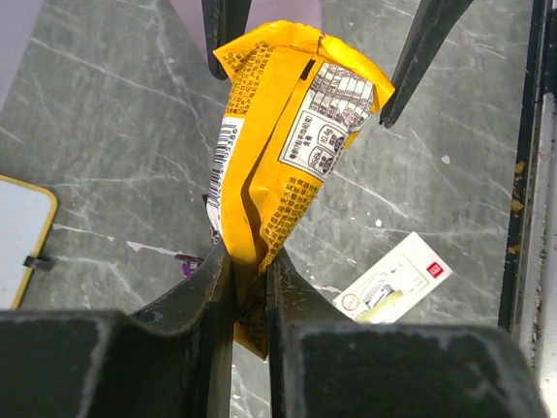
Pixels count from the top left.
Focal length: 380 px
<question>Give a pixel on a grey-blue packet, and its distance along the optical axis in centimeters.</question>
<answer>no grey-blue packet visible</answer>
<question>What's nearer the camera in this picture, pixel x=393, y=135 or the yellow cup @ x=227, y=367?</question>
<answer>not in the image</answer>
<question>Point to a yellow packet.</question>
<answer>x=291, y=134</answer>
